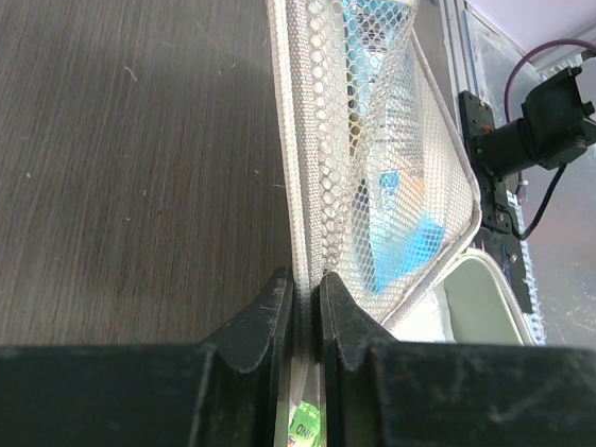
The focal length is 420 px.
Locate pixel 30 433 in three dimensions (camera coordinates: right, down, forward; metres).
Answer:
(-0.020, 0.016, 0.031)

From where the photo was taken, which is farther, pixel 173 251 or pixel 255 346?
pixel 173 251

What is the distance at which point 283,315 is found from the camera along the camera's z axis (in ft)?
0.334

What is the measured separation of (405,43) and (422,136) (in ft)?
0.209

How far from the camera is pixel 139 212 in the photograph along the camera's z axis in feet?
0.876

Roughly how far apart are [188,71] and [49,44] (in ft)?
0.301

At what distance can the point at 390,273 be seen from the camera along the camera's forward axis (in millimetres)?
207

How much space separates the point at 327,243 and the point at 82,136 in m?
0.195

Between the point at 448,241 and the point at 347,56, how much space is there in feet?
0.484

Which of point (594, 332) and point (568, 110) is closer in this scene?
point (568, 110)

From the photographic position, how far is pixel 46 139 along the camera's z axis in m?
0.248

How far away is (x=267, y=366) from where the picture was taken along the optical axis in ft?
0.241

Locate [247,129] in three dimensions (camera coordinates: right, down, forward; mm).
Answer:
(-41, -76, 338)

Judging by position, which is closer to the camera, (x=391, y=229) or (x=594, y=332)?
(x=391, y=229)

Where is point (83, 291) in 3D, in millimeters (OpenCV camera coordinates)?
(-121, 38, 235)

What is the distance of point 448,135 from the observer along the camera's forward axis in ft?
0.988

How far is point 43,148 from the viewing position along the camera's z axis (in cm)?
24.5

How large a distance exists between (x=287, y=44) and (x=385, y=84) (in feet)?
0.229

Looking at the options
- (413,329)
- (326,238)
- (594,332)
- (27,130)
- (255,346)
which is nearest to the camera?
(255,346)

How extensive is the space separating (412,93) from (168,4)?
218mm

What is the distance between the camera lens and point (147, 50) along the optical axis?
0.305 meters

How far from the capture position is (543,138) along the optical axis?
1.485ft

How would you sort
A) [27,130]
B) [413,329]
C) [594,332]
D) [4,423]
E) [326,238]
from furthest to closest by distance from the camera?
[594,332] > [413,329] > [27,130] > [326,238] > [4,423]
